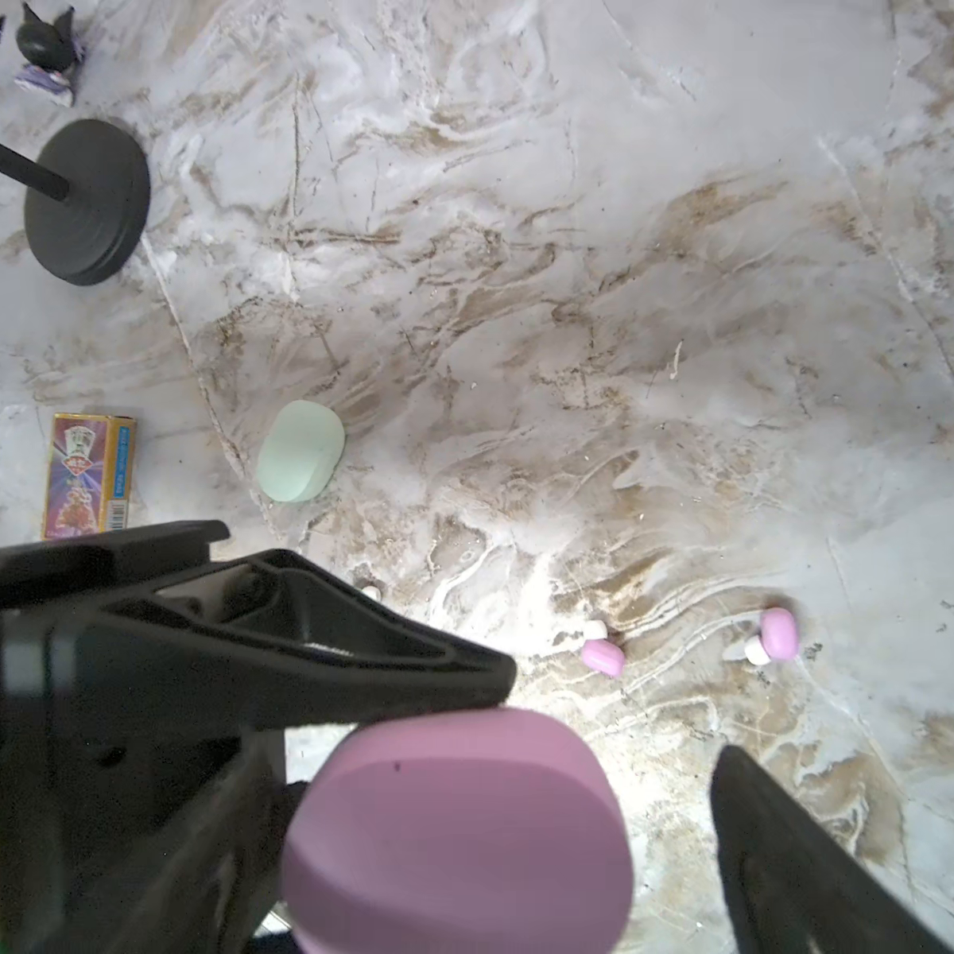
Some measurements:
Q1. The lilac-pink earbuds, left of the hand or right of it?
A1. right

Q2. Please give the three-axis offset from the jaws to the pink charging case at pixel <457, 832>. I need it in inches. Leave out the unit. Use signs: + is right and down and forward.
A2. [-0.2, +0.0, -0.3]

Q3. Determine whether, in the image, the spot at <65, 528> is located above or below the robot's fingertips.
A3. above

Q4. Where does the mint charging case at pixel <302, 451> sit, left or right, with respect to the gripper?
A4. left

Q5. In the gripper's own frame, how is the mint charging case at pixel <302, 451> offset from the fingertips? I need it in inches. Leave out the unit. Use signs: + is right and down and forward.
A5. [-4.2, +1.7, +8.9]

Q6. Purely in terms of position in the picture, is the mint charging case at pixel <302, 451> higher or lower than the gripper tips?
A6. higher

